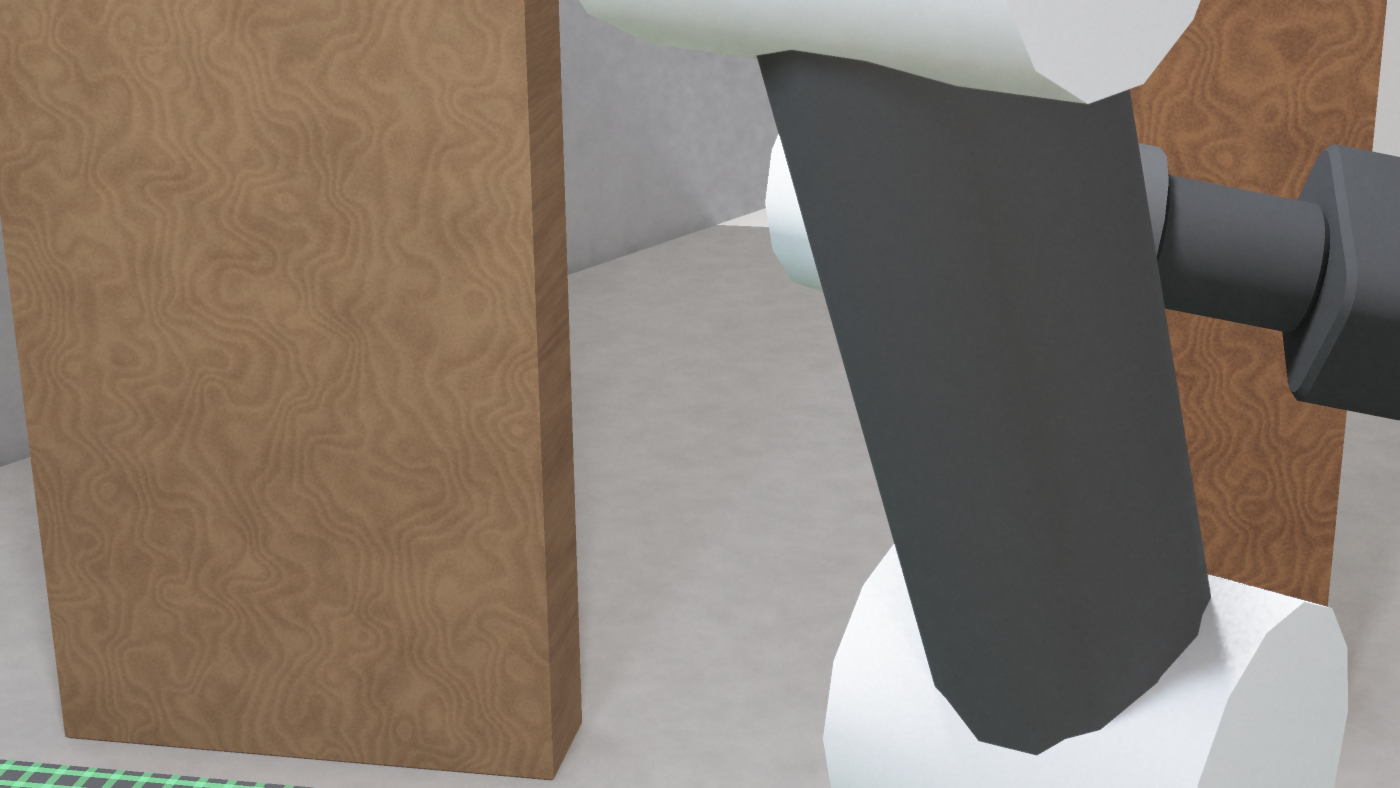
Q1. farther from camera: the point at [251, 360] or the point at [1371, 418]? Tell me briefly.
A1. The point at [1371, 418].

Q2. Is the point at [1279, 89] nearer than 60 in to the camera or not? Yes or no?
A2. No.

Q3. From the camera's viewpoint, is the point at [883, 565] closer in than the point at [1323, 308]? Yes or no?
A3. Yes.

